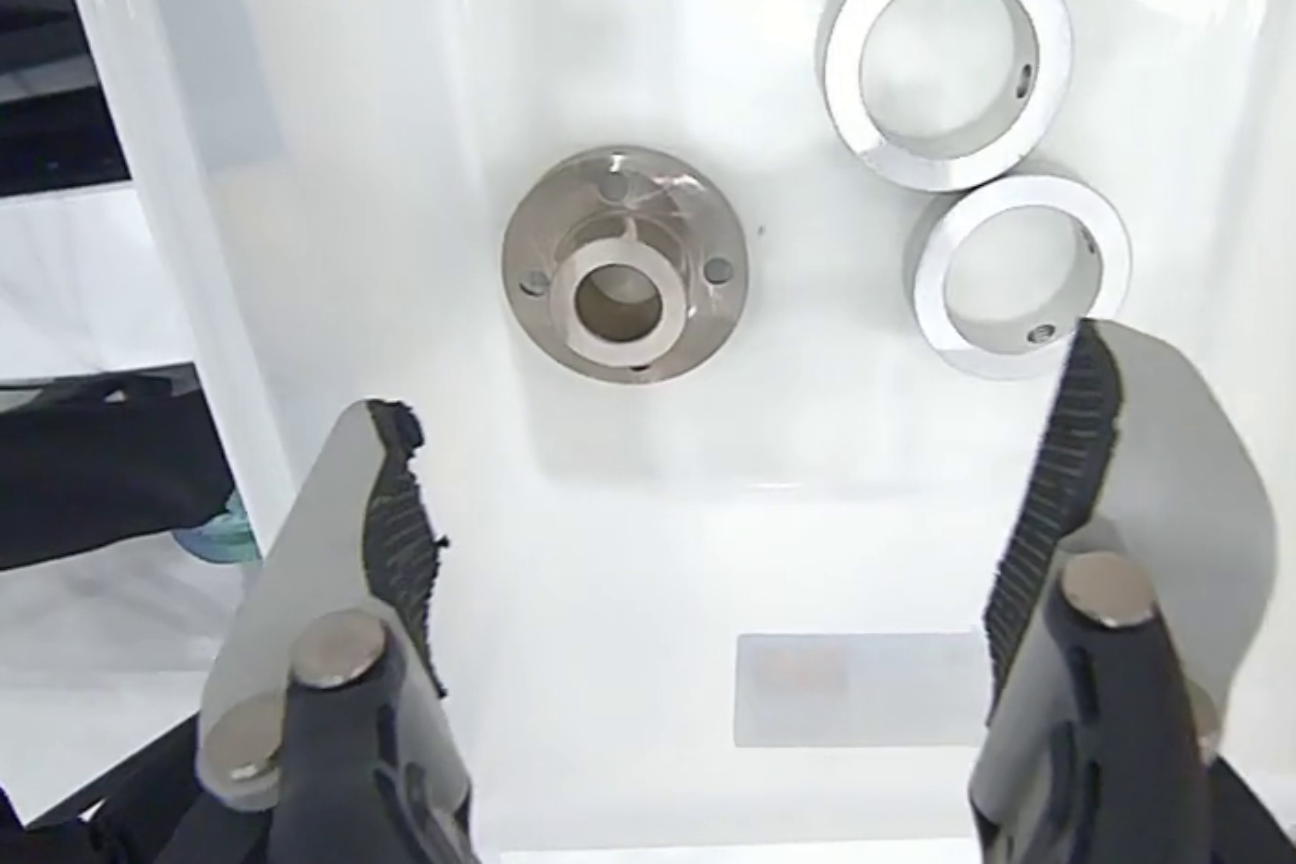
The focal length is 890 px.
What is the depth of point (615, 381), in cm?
21.5
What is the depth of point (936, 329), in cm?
20.5
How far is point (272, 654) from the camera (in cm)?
8.6
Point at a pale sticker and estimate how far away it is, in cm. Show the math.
Position in the image: (857, 689)
Edge pixels: (860, 633), (861, 746)
Apparent span = √((861 - 860)² + (746 - 633)²) = 113 px
Actual span ≈ 2.5 cm
Depth = focal length × actual span / apparent span = 890 × 2.5 / 113 = 19.7 cm
